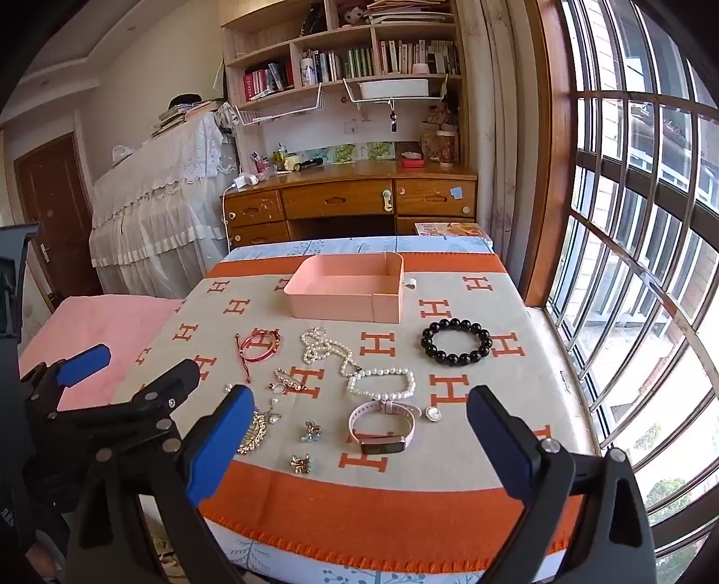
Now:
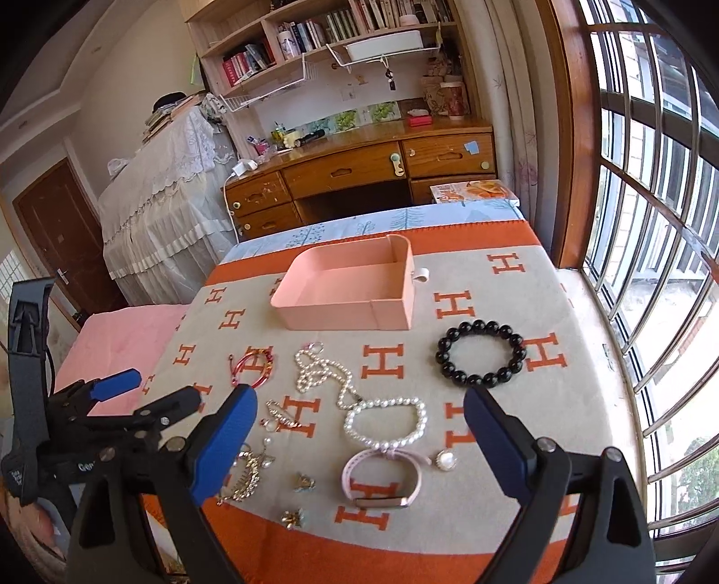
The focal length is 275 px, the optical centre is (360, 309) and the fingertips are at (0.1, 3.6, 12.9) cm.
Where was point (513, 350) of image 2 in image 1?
[482, 341]
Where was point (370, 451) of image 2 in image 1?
[371, 404]
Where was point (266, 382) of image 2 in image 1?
[273, 355]
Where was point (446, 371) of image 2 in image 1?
[430, 351]
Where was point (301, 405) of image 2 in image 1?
[307, 373]
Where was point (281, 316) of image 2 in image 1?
[289, 305]
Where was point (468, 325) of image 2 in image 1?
[447, 322]
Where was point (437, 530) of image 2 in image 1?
[429, 470]
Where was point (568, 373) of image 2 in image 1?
[525, 360]
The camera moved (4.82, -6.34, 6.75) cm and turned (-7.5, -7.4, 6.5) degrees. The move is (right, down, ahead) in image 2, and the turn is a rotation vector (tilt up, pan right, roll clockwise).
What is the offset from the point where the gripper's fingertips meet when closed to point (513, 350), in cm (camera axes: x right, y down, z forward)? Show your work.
In image 1: (482, 341)
Lens distortion: large, but it has little effect on this depth
Without the rotation = (482, 341) rotated by (7.5, 7.4, -6.5) degrees = (528, 289)
Parallax in y = 289 - 350 = -61 px
Pixels from centre = 289 - 309 = -20 px
Depth = (focal length * move down - pixels from centre * move ahead) / parallax = (275 * (-6.34) - (-20) * 6.75) / (-61) = (-1743.5 - (-135)) / (-61) = -1608.5 / (-61) = 26.4 cm
Right of the camera: about 16.6 cm
Down from the camera: about 4.4 cm
From the fingertips = (right, down, depth) - fingertips = (16.6, 4.4, 26.4) - (0.1, 3.6, 12.9) = (16.5, 0.8, 13.5) cm
If I closed now, would that point be between the fingertips? no
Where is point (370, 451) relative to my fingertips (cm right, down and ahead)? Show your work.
In image 1: (371, 404)
Lens distortion: too large to triangulate
Estimated depth: about 21.7 cm
Right of the camera: about 0.8 cm
Down from the camera: about 12.4 cm
From the fingertips = (right, down, depth) - fingertips = (0.8, 12.4, 21.7) - (0.1, 3.6, 12.9) = (0.7, 8.8, 8.8) cm
If I closed now, would that point be between the fingertips? no
